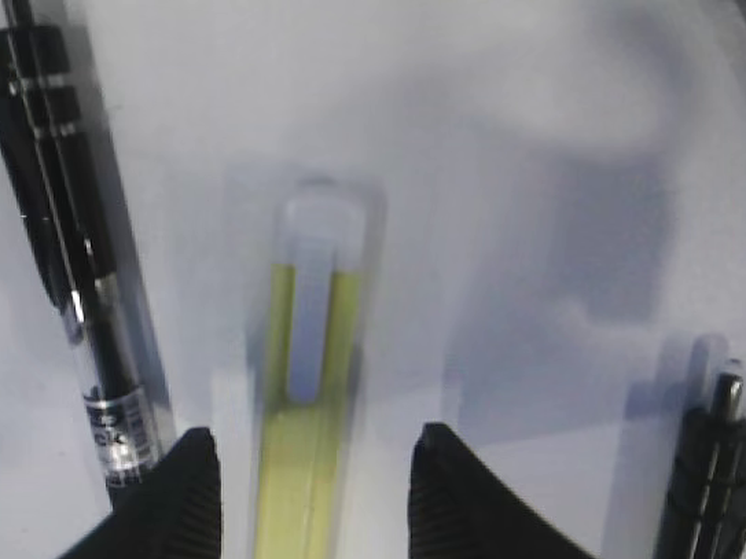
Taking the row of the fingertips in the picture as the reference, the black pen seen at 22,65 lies above it.
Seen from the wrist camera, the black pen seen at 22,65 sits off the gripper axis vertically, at 6.3 centimetres up.
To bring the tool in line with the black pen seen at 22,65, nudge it left.
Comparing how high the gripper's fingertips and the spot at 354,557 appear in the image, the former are higher.
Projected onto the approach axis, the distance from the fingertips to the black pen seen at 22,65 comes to 1.6 centimetres.
